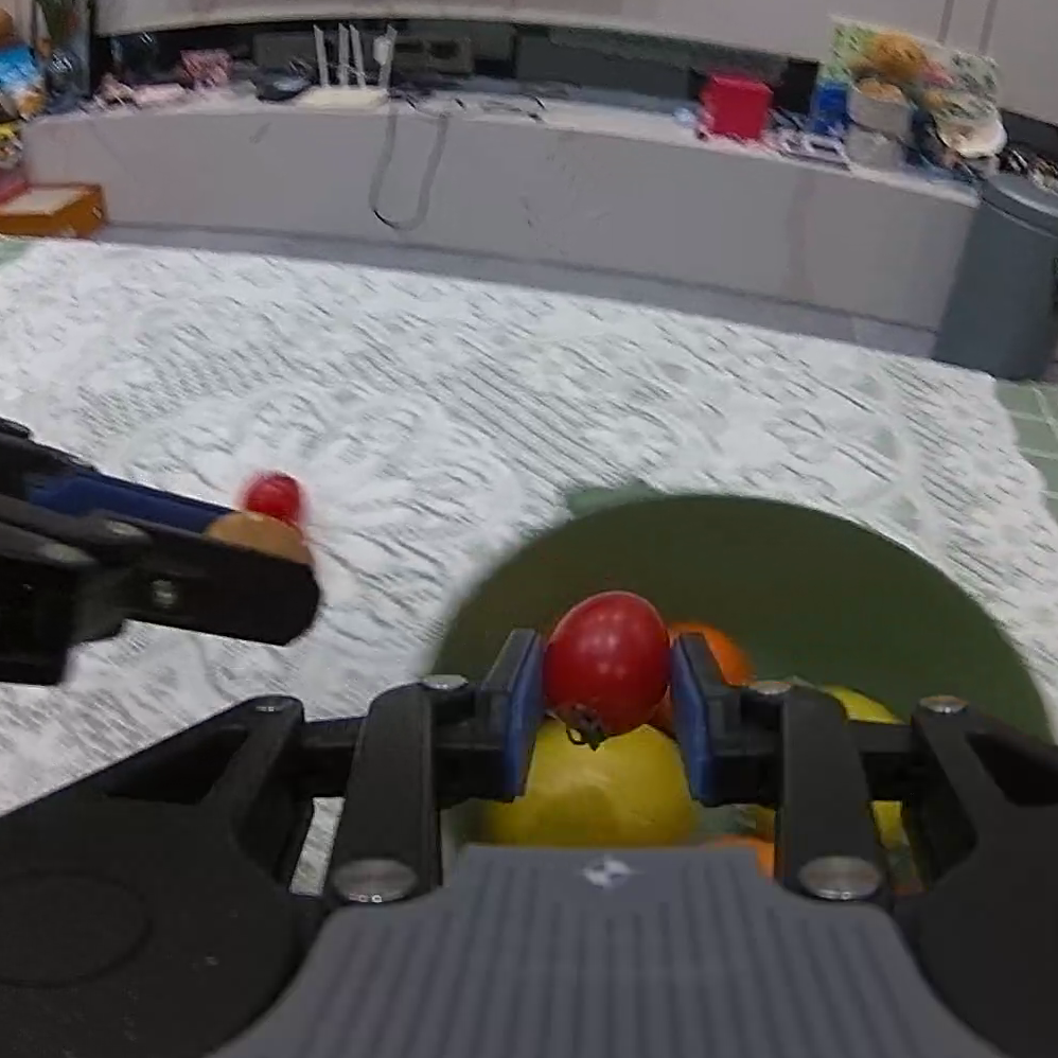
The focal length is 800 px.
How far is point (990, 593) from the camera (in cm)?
38.5
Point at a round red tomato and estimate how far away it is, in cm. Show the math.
Location: (606, 655)
Endpoints: (606, 593), (606, 737)
Apparent span = 737 − 593 = 144 px
Real span ≈ 2.7 cm
Distance from the camera = focal length × real span / apparent span = 800 × 2.7 / 144 = 15.0 cm
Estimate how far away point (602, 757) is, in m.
0.225
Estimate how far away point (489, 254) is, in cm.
167.7
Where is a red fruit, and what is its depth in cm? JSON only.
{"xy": [270, 492], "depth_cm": 35.9}
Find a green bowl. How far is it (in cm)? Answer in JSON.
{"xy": [824, 602], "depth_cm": 29.9}
